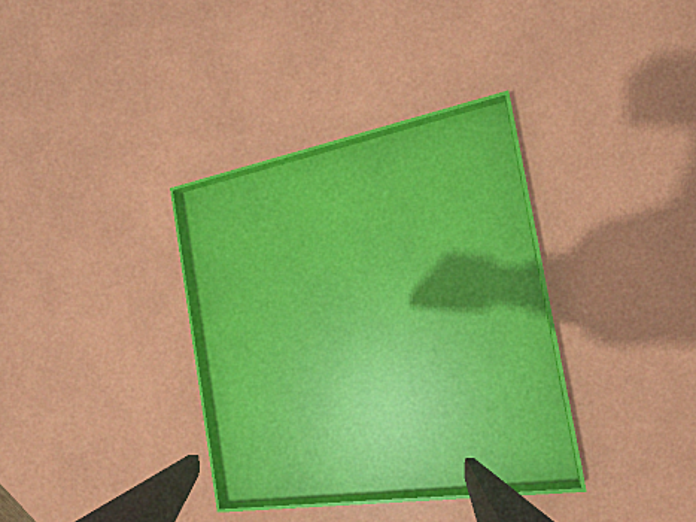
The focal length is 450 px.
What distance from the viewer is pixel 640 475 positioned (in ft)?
0.782

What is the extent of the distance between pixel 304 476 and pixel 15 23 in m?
0.452

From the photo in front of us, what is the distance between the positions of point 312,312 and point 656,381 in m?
0.212

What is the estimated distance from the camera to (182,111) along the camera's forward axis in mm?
358

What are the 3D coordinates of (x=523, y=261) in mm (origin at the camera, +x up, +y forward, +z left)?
(-1, 266, -106)

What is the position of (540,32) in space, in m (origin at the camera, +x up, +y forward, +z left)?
(0.138, 0.277, -0.117)

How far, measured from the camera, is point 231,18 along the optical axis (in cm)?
35.0

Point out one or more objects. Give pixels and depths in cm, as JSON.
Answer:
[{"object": "tray", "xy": [376, 319], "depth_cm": 29.2}]

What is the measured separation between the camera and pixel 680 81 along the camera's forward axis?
9.85 inches

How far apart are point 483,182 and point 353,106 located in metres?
0.103

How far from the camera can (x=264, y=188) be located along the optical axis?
12.86 inches

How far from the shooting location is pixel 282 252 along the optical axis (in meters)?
0.318

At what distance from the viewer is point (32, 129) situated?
407 mm

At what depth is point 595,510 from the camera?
244 mm
